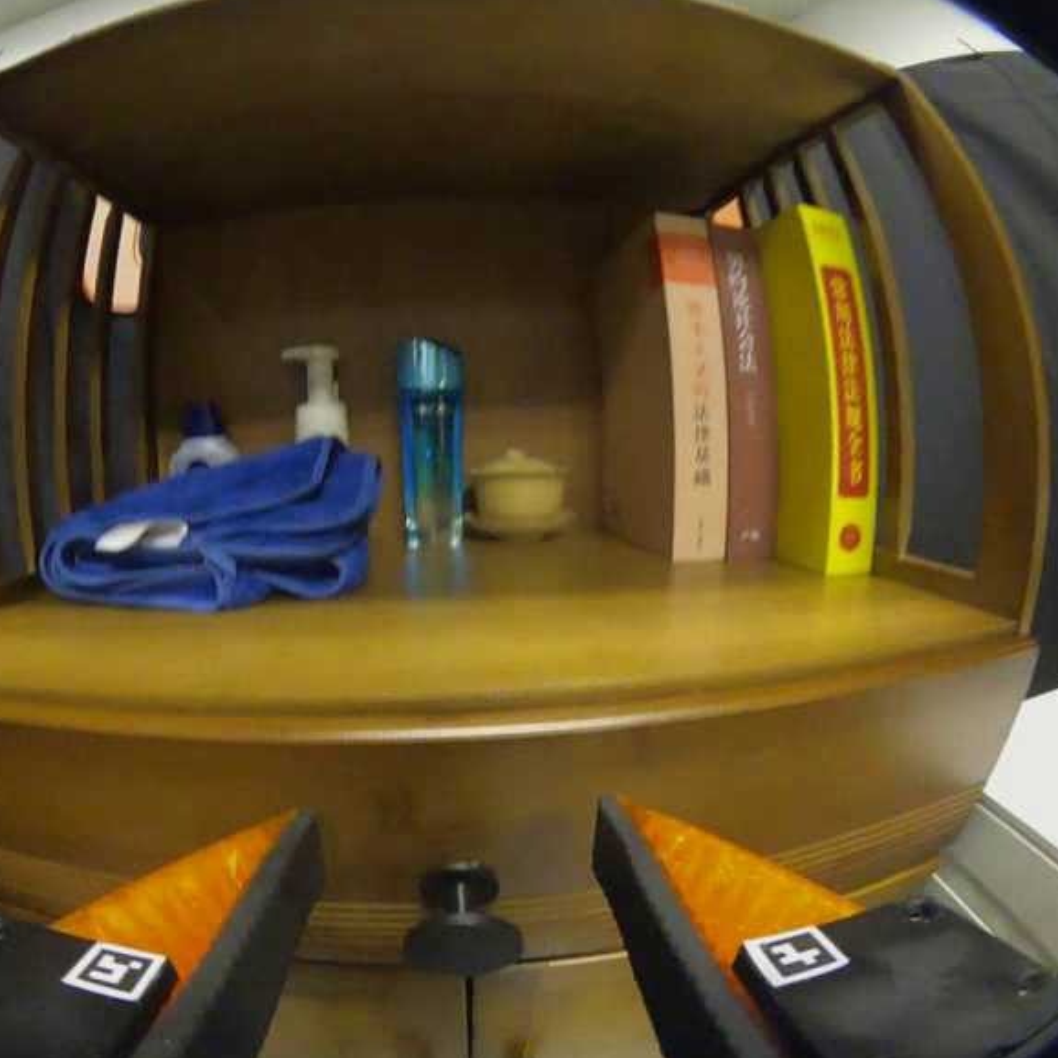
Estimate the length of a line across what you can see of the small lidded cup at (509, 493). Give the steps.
Physical size: about 7.6 cm
Endpoints: (469, 493), (564, 493)
Apparent size = 564 - 469 = 95 px
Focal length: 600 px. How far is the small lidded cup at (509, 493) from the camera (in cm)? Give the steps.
Depth = focal length * physical size / apparent size = 600 * 7.6 / 95 = 48.0 cm
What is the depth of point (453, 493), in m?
0.49
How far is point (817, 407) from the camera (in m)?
0.31
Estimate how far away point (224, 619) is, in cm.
27.2
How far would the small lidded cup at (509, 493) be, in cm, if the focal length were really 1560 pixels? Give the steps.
Depth = focal length * physical size / apparent size = 1560 * 7.6 / 95 = 124.8 cm
